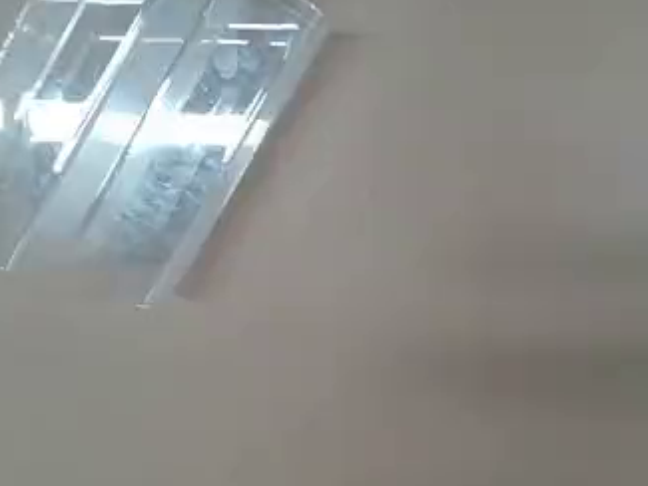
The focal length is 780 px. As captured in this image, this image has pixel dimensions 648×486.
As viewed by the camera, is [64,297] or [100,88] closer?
[100,88]

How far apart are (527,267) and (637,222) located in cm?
9.0

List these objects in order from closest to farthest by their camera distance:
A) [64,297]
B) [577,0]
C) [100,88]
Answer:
[100,88] < [577,0] < [64,297]

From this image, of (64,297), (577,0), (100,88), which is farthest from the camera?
(64,297)

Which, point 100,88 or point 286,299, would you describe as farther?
point 286,299

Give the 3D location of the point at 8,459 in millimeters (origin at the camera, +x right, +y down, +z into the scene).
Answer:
(-251, 173, 623)

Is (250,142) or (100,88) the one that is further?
(250,142)

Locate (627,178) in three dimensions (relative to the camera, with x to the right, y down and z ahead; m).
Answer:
(0.229, -0.049, 0.574)

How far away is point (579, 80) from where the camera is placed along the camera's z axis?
0.572 metres

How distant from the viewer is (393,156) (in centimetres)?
58.5

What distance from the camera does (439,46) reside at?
57.6 centimetres

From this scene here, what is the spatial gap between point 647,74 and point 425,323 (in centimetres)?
24.9

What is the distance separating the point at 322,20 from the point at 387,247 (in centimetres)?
17.5

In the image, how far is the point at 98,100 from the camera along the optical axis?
454mm

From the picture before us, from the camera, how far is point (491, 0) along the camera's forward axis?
0.571 meters

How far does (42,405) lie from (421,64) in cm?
39.6

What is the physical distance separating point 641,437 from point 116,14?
48.8cm

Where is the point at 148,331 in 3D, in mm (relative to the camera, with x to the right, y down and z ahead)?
(-136, 69, 608)

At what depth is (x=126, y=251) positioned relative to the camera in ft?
1.967

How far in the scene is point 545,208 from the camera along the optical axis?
1.904 feet

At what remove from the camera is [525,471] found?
59.6 cm

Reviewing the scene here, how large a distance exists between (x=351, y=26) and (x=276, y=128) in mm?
93

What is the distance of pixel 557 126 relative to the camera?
575 millimetres
